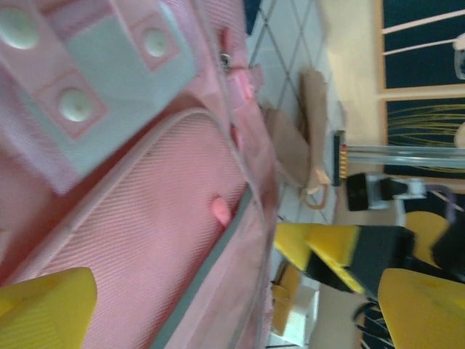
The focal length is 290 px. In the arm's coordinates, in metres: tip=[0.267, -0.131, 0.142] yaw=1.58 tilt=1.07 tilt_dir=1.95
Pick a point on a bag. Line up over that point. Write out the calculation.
Bag: at (138, 174)
Spot straight below the gripper: (88, 237)
Offset right in the picture: about 0.030 m
Offset up in the picture: about 0.027 m
Picture right, in the arm's axes = (cos(yaw), sin(yaw)) = (cos(1.58), sin(1.58)) = (-0.009, 1.000)
Picture up, in the arm's axes = (-sin(yaw), cos(yaw)) = (-1.000, -0.009)
Move = offset right * picture right + offset up * picture up = 0.030 * (-0.009, 1.000) + 0.027 * (-1.000, -0.009) = (-0.027, 0.030) m
Target = tip + move = (0.267, -0.131) + (-0.027, 0.030) = (0.240, -0.101) m
Distance to move = sqrt((-0.027)^2 + 0.030^2) = 0.040 m
Lined up before moving (within 0.02 m)? 0.040 >= 0.02, so no
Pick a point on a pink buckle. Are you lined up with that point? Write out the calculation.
Pink buckle: at (44, 69)
Spot straight below the gripper: (88, 237)
Offset right in the picture: about -0.011 m
Offset up in the picture: about 0.074 m
Picture right, in the arm's axes = (cos(yaw), sin(yaw)) = (cos(1.58), sin(1.58)) = (-0.009, 1.000)
Picture up, in the arm's axes = (-sin(yaw), cos(yaw)) = (-1.000, -0.009)
Move = offset right * picture right + offset up * picture up = -0.011 * (-0.009, 1.000) + 0.074 * (-1.000, -0.009) = (-0.074, -0.012) m
Target = tip + move = (0.267, -0.131) + (-0.074, -0.012) = (0.193, -0.143) m
Distance to move = sqrt((-0.074)^2 + (-0.012)^2) = 0.075 m
Lined up (within 0.02 m)? 0.075 >= 0.02, so no
